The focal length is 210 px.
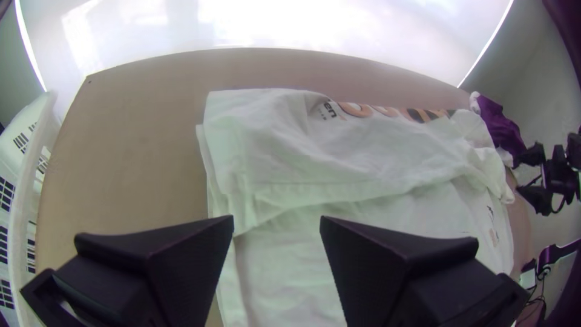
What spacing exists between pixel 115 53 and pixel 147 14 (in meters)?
0.103

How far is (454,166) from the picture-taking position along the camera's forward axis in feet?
0.793

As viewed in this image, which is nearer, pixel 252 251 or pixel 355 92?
pixel 252 251

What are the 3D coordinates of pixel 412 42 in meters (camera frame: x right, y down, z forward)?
(0.386, -0.355, 0.416)

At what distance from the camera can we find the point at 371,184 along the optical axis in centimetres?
20.7

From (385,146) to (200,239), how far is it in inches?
9.38

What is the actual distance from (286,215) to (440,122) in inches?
12.48

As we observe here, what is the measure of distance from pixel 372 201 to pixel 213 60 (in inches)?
12.25

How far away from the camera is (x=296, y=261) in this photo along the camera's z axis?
0.167 metres

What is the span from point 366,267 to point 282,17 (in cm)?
42.8

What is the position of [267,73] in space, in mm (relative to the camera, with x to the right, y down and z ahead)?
(-13, -144, 298)

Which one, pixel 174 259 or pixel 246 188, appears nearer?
pixel 174 259

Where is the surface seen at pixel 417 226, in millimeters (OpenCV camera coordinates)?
(174, 72, 207)

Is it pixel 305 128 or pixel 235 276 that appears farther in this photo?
pixel 305 128

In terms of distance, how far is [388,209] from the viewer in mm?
214

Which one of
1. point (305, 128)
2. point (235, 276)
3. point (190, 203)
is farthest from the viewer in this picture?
point (305, 128)

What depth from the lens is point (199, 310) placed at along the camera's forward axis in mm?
63

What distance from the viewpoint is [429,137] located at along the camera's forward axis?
0.258 metres

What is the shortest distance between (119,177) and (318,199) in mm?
211

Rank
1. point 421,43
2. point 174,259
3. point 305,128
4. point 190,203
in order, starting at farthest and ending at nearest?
point 421,43 → point 305,128 → point 190,203 → point 174,259

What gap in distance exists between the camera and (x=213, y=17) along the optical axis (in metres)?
0.298

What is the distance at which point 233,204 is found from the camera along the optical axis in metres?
0.164

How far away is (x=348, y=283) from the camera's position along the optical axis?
7.1cm
